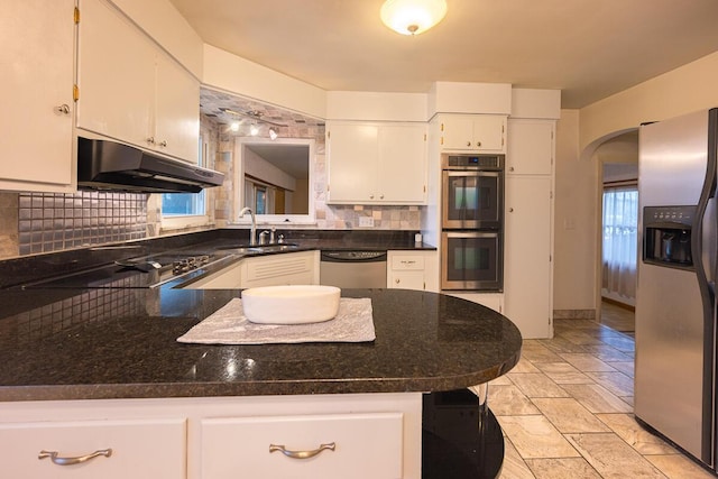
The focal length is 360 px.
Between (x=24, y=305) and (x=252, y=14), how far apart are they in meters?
1.98

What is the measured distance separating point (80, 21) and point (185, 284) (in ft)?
3.80

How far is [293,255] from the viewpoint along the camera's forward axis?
10.5 feet

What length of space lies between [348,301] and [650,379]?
6.33 feet

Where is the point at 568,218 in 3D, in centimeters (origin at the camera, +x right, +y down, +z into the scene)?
(239, -24, 407)

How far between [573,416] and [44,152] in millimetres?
2944

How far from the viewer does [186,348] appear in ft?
2.58

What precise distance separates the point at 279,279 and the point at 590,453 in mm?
2373

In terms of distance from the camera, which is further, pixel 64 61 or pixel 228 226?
pixel 228 226

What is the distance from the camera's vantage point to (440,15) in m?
1.69

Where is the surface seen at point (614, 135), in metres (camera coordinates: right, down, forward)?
(2.61, -1.07, 3.65)

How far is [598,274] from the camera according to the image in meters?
4.07

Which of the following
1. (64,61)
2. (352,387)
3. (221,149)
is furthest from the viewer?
(221,149)

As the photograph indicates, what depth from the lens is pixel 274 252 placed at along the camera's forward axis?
302 cm

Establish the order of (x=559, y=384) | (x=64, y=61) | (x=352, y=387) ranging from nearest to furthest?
1. (x=352, y=387)
2. (x=64, y=61)
3. (x=559, y=384)

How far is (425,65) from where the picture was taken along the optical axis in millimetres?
2932

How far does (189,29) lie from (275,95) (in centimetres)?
85

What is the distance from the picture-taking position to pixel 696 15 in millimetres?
2170

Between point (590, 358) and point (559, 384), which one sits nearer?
point (559, 384)

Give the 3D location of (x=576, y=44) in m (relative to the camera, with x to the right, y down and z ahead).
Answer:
(1.55, -1.39, 2.54)

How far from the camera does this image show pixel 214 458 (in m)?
0.65

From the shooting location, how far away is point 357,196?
3668 mm
